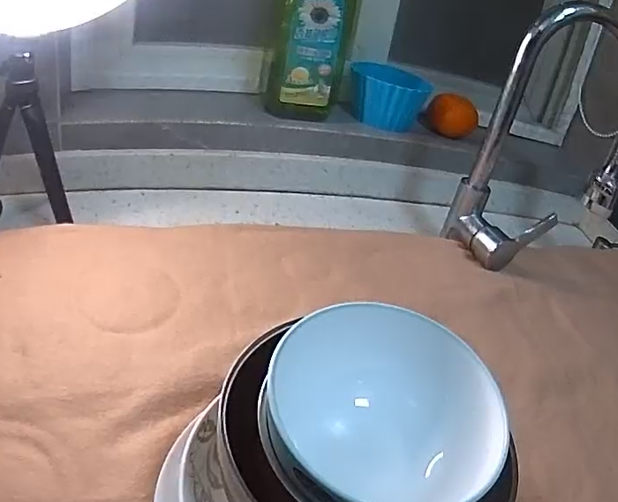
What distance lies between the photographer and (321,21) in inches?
23.36

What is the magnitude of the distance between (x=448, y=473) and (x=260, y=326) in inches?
9.10

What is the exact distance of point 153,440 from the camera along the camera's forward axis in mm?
307

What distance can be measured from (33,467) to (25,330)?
122 mm

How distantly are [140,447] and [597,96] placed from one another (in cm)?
86.5

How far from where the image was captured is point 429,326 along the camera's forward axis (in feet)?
0.850

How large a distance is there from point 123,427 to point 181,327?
0.101m

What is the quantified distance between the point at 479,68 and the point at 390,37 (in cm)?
18.8

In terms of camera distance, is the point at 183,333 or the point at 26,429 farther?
the point at 183,333

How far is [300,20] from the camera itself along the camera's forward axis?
588 millimetres

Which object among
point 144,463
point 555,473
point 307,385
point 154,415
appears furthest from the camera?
point 555,473

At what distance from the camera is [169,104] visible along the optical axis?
2.110 ft

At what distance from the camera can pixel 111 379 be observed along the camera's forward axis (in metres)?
0.339

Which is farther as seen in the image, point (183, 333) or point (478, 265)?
point (478, 265)

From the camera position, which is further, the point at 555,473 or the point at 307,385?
the point at 555,473

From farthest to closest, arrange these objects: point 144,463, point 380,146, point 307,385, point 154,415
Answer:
point 380,146
point 154,415
point 144,463
point 307,385

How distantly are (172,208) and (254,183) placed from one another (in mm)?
112

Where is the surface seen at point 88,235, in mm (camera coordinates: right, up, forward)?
(-199, 20, 470)

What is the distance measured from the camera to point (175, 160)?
2.025ft

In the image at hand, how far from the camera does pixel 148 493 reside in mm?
277

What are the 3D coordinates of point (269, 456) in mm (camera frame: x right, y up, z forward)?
(-14, -78, 196)

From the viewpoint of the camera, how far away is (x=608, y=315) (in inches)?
22.23

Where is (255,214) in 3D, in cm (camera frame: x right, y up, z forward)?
(-6.0, 4.2, 62.1)
